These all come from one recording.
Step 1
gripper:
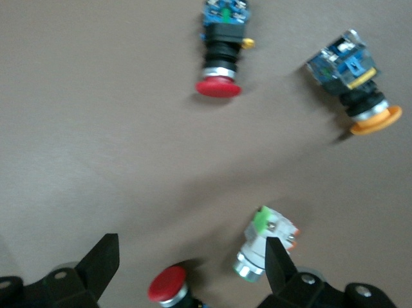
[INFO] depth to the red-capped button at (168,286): 0.220m
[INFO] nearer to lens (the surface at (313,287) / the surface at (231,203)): The surface at (313,287)
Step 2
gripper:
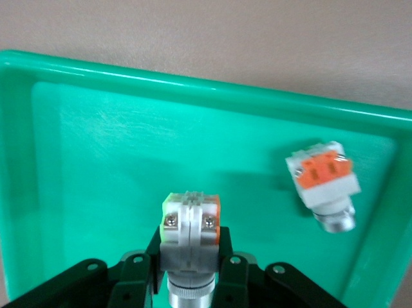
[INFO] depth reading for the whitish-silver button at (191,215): 0.131m
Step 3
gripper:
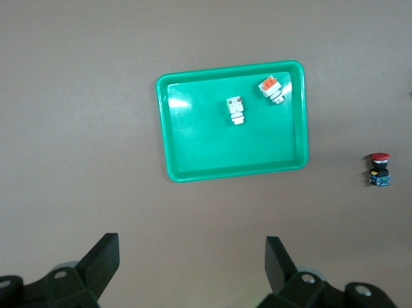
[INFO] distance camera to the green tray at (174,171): 0.604m
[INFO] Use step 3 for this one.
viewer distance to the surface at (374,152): 0.623m
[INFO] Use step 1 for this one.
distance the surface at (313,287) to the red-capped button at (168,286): 0.157m
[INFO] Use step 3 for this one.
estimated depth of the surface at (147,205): 0.629m
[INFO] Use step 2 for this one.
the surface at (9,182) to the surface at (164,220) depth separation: 0.080m
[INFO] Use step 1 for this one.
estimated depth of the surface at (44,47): 0.222m
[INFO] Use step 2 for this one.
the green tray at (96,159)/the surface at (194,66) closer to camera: The surface at (194,66)
